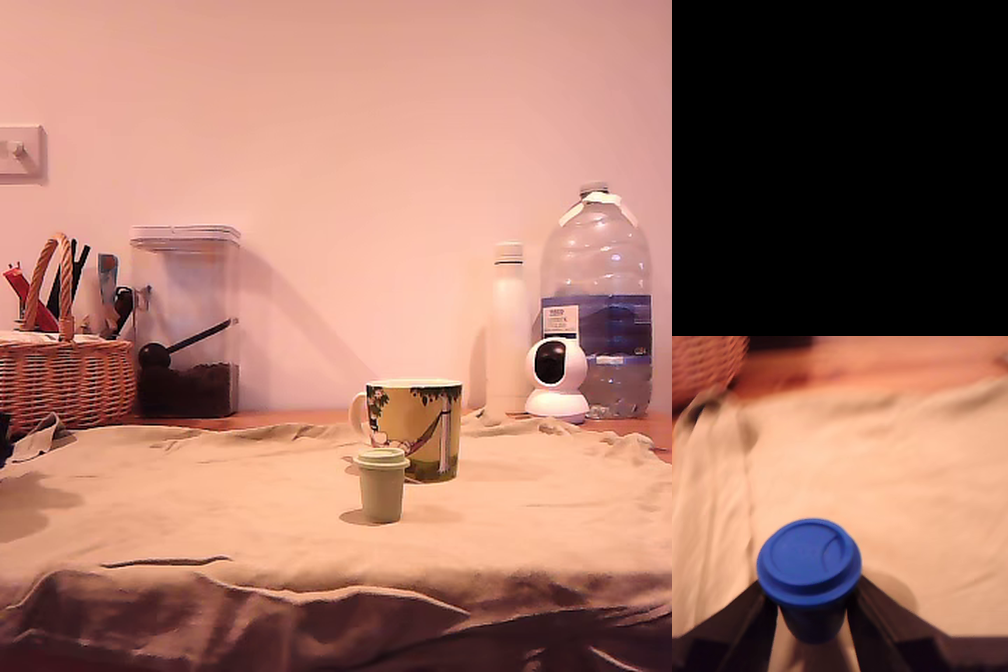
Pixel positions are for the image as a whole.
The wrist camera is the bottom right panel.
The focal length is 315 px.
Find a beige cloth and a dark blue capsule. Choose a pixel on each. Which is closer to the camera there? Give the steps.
Beige cloth: at (879, 475), depth ≈ 21.9 cm
Dark blue capsule: at (809, 570), depth ≈ 9.7 cm
Compare the depths: 9.7 < 21.9
Answer: dark blue capsule
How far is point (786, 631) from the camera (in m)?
0.134
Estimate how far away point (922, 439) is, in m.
0.255
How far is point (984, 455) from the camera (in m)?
0.235
